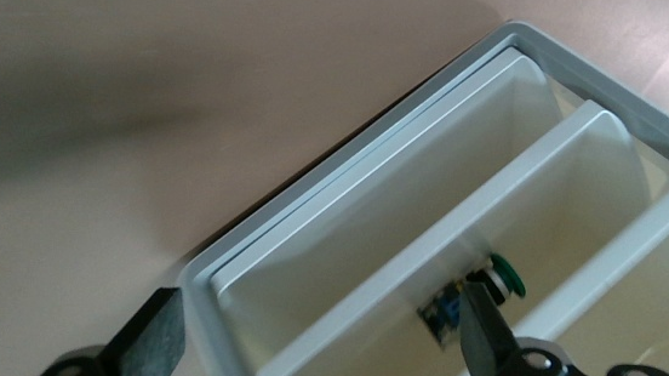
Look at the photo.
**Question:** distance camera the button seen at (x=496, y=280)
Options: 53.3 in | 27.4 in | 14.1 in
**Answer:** 14.1 in

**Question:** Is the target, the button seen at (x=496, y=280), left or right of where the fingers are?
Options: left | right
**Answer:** right

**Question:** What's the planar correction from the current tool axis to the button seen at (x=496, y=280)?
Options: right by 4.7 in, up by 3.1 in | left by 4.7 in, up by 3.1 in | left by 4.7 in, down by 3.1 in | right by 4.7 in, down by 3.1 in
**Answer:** right by 4.7 in, down by 3.1 in

